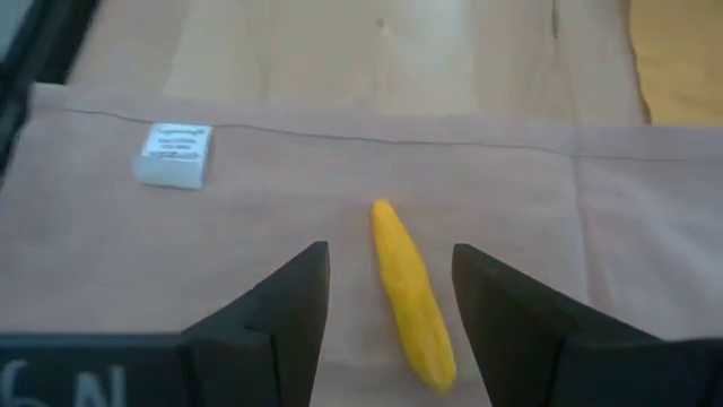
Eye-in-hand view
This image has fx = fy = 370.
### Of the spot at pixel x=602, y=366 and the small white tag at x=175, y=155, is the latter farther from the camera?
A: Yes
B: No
A: Yes

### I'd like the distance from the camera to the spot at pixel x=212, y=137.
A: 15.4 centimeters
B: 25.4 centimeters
A: 15.4 centimeters

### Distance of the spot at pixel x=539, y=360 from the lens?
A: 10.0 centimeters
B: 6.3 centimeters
B: 6.3 centimeters

